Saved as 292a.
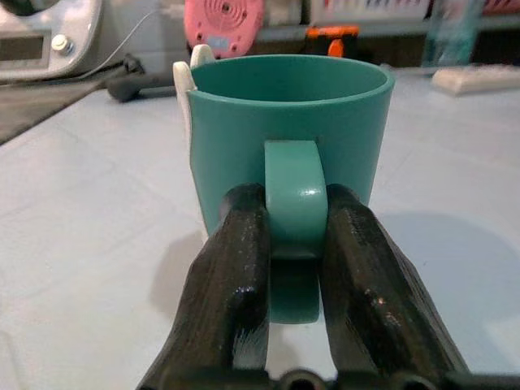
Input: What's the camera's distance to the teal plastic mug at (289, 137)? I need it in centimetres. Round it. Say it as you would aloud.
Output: Nine centimetres
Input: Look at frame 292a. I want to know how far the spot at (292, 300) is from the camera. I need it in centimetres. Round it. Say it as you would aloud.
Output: Nine centimetres
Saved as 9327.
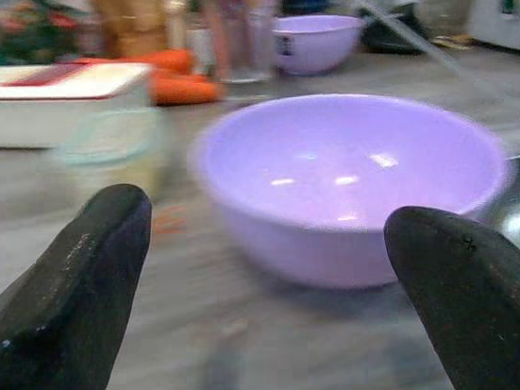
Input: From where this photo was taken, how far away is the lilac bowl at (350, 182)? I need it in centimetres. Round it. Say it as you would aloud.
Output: Twenty-four centimetres
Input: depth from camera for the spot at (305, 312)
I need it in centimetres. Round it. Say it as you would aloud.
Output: Eighteen centimetres
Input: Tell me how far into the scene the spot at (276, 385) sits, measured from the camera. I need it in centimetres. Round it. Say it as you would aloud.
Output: Sixteen centimetres
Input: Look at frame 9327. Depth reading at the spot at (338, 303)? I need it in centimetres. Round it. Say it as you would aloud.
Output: Nineteen centimetres
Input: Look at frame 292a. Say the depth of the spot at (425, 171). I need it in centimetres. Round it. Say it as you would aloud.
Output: Twenty-eight centimetres
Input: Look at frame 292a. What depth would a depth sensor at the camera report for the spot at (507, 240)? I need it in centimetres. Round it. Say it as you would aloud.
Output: Twenty centimetres
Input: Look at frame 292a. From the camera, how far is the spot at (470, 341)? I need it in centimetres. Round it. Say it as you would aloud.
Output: Fourteen centimetres
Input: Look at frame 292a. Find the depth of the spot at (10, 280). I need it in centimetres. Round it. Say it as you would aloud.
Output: Nineteen centimetres
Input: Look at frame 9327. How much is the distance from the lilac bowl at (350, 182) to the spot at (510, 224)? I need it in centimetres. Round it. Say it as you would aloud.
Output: Nine centimetres
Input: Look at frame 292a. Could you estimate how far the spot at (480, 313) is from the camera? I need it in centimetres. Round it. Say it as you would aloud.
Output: Fifteen centimetres
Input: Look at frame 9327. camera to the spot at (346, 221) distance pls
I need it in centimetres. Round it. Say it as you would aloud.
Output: Twenty-two centimetres
